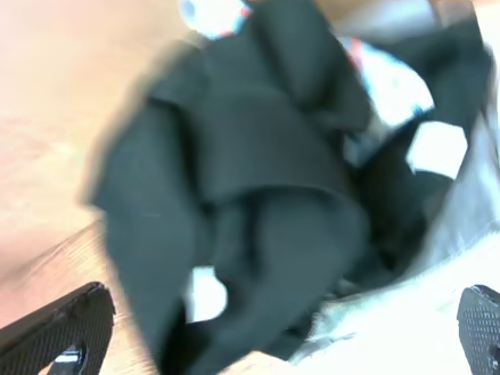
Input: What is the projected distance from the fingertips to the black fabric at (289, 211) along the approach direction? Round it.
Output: 0.10 meters.
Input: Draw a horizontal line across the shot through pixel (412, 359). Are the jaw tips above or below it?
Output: Above.
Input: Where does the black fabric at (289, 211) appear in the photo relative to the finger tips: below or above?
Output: Above.
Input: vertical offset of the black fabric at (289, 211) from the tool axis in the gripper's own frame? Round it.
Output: Down by 0.04 meters.
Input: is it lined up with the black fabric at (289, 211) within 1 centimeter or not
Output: No.
